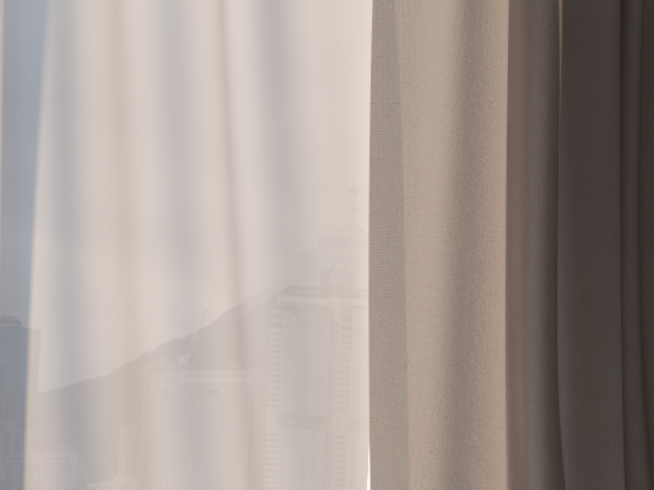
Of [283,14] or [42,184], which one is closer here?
[42,184]

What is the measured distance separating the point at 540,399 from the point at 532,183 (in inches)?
14.3

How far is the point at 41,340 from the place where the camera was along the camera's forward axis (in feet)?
5.50

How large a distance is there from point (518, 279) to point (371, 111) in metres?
0.39

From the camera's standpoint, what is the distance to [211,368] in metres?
1.72

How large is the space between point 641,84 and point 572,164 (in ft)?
0.79

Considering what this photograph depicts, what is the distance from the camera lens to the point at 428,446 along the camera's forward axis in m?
1.86

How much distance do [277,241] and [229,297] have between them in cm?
14

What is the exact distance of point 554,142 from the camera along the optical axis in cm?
188

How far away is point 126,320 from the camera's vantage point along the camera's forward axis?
66.2 inches

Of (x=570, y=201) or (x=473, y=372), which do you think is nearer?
(x=473, y=372)

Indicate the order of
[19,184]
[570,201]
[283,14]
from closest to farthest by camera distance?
[19,184] < [283,14] < [570,201]

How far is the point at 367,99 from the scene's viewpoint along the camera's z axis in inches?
74.2

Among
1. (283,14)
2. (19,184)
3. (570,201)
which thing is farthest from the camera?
(570,201)

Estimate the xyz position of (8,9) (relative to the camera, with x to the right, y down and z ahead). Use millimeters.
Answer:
(-459, -340, 1662)

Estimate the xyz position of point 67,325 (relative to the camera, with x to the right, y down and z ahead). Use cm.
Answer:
(-38, 12, 167)

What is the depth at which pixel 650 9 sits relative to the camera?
6.88 feet

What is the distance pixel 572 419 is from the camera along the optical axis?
1.92 meters

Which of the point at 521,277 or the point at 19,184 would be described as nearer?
the point at 19,184

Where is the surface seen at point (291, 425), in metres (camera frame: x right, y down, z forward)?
(-0.06, 0.29, 1.82)

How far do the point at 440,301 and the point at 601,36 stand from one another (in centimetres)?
57

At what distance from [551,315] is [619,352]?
0.60 feet

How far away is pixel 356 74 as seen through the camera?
188cm
